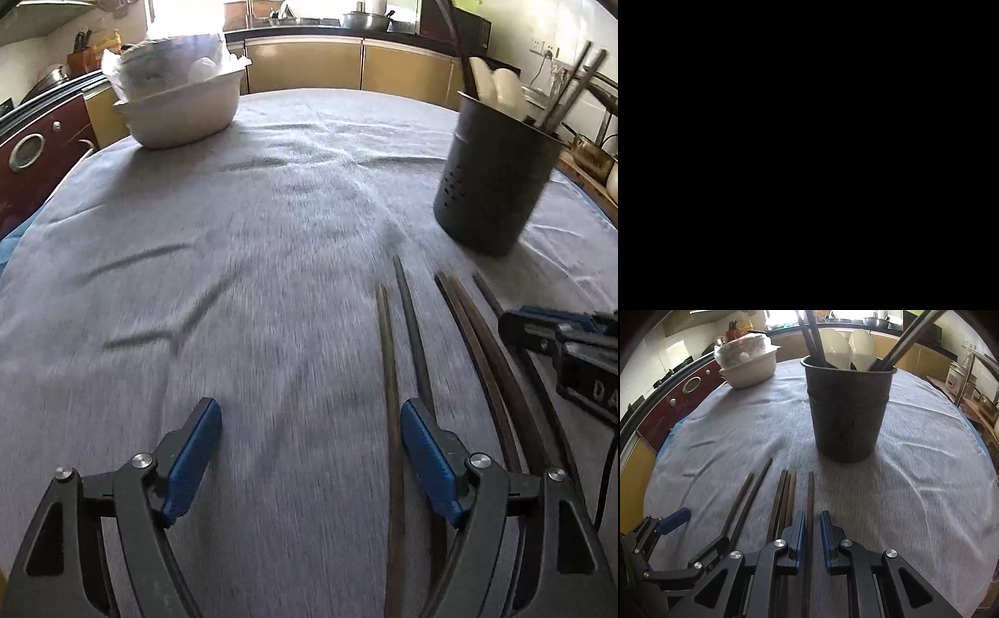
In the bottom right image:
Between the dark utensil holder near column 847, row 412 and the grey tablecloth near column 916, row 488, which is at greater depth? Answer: grey tablecloth
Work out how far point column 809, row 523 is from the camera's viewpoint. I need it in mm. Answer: 128
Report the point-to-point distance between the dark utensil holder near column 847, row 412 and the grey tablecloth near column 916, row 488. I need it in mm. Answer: 113
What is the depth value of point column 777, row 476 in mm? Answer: 159
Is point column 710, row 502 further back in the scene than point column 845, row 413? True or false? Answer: true
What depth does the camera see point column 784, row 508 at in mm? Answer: 137
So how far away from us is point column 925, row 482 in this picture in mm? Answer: 133
